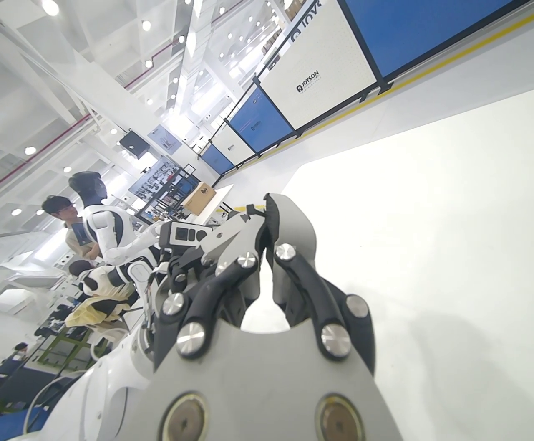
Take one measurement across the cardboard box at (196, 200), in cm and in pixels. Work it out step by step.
Actual size ≈ 29.3 cm
Opposite edges: (189, 210), (208, 186)
Apparent size = √((208 − 189)² + (210 − 186)²) = 31 px
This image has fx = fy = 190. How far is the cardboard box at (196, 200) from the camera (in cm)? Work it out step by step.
Depth = focal length × actual size / apparent size = 190 × 29.3 / 31 = 179.6 cm
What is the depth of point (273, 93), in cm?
275.8
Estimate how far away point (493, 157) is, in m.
0.263
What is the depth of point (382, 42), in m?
1.789
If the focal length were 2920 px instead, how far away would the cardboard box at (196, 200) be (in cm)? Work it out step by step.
Depth = focal length × actual size / apparent size = 2920 × 29.3 / 31 = 2759.9 cm
